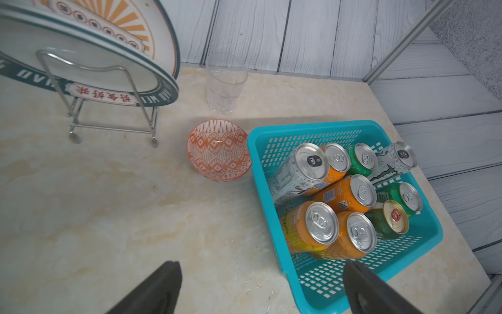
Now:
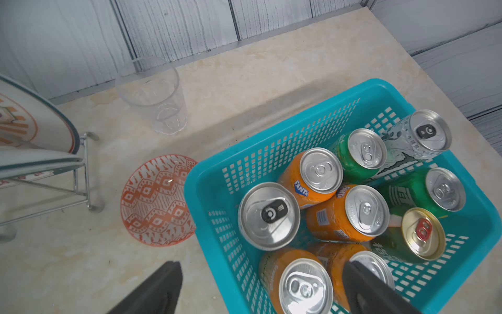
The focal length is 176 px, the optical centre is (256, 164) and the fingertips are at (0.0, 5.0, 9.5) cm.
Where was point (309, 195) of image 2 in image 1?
[329, 170]
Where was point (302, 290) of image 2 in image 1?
[320, 221]
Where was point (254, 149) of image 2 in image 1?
[294, 133]
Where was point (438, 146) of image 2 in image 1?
[409, 164]
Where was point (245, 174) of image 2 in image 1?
[282, 150]
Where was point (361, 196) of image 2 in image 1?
[360, 181]
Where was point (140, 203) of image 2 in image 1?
[195, 148]
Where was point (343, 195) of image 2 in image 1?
[349, 178]
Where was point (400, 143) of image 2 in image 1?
[387, 158]
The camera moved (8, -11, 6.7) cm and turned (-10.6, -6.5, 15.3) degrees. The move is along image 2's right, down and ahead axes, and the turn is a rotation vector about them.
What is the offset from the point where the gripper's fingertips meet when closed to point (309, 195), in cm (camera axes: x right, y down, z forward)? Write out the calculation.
Same point in image 1: (329, 170)
Lens distortion: small
Without the rotation = (329, 170) rotated by (10.6, 6.5, -15.3) degrees = (350, 113)
Disparity in y = 113 − 195 = -82 px
Pixels from centre = 113 − 164 = -51 px
Depth = (focal length × move down − pixels from centre × move ahead) ÷ disparity = (176 × (-11) − (-51) × 6.7) ÷ (-82) = (-1936 − (-341.7)) ÷ (-82) = -1594.3 ÷ (-82) = 19.4 cm
Right of the camera ≈ 5.9 cm
Down from the camera ≈ 3.1 cm
Offset = (right, down, depth) − fingertips = (5.9, 3.1, 19.4) − (0.0, 5.0, 9.5) = (5.9, -1.9, 9.9) cm
Between the fingers? no
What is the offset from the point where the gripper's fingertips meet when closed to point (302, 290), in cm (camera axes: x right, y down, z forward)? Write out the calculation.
Same point in image 1: (320, 221)
Lens distortion: small
Without the rotation = (320, 221) rotated by (10.6, 6.5, -15.3) degrees = (350, 167)
Disparity in y = 167 − 290 = -123 px
Pixels from centre = 167 − 164 = 3 px
Depth = (focal length × move down − pixels from centre × move ahead) ÷ disparity = (176 × (-11) − 3 × 6.7) ÷ (-123) = (-1936 − 20.1) ÷ (-123) = -1956.1 ÷ (-123) = 15.9 cm
Right of the camera ≈ 4.1 cm
Down from the camera ≈ 10.6 cm
Offset = (right, down, depth) − fingertips = (4.1, 10.6, 15.9) − (0.0, 5.0, 9.5) = (4.1, 5.6, 6.4) cm
Between the fingers? no
